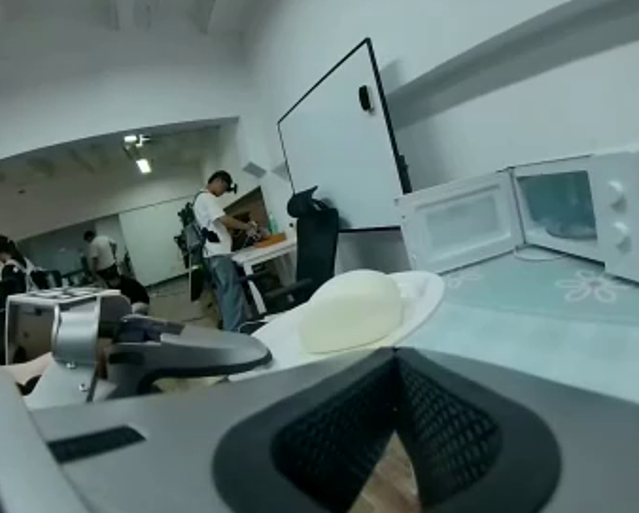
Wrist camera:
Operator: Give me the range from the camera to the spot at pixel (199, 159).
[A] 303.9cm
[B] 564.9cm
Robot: B
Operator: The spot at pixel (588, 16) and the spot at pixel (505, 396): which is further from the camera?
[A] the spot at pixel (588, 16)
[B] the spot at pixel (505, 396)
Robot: A
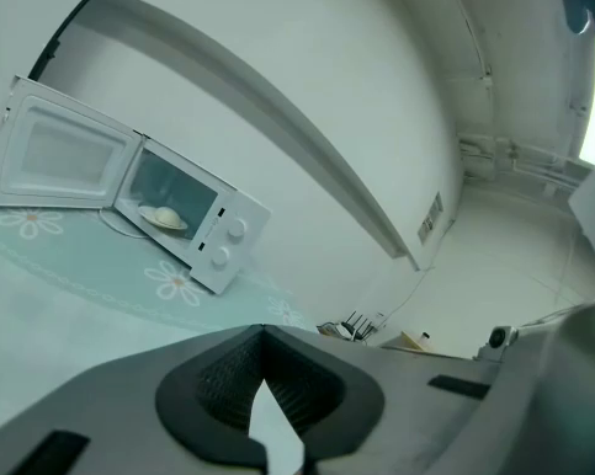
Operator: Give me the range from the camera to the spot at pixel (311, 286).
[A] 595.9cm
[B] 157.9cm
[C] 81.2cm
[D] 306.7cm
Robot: B
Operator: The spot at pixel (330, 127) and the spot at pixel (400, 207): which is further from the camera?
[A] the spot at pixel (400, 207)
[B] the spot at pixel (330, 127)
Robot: A
